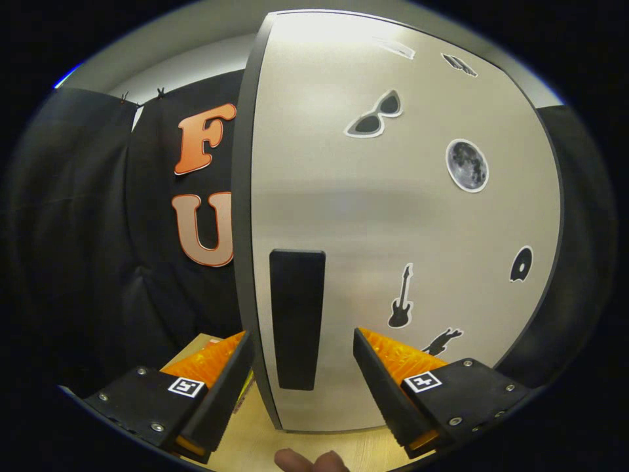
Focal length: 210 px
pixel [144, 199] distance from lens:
67 cm.
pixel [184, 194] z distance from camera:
67 cm.
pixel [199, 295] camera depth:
73 cm.
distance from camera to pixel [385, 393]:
7 cm.
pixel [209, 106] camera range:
61 cm.
